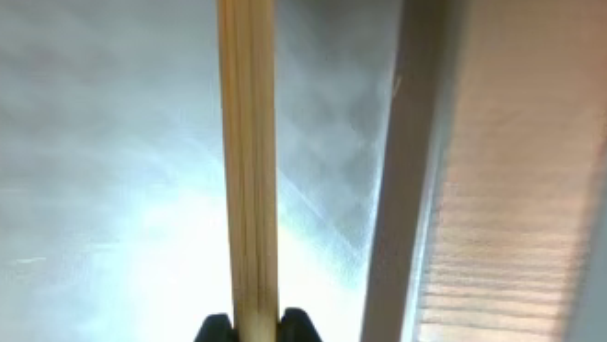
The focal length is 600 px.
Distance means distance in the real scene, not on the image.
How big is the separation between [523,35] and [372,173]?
58 mm

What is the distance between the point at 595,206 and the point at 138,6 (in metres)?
0.15

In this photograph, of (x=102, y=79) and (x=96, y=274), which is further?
(x=96, y=274)

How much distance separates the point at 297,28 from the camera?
6.63 inches

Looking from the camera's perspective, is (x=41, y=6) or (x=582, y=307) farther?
(x=582, y=307)

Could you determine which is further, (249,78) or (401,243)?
(401,243)

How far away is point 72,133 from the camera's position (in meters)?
0.18

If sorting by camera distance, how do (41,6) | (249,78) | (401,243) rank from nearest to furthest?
(249,78) → (41,6) → (401,243)

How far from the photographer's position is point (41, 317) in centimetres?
20.1

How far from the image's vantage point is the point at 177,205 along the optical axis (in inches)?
7.35

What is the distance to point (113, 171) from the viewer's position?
0.601 feet

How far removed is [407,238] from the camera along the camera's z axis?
18.9 centimetres

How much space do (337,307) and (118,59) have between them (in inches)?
4.12

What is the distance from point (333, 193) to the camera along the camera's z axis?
0.18 metres

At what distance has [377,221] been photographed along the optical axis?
7.39 inches

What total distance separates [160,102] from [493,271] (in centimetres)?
11.6

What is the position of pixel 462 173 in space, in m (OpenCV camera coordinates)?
(0.048, 0.001, 0.184)

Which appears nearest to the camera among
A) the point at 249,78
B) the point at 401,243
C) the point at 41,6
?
the point at 249,78

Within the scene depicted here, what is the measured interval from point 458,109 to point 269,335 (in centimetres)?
10.9

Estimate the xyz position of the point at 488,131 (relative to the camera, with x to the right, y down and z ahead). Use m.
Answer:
(0.054, -0.012, 0.179)

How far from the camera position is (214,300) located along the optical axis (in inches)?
7.79

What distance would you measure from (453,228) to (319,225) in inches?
1.64

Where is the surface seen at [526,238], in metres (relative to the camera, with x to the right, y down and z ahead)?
(0.069, 0.020, 0.190)
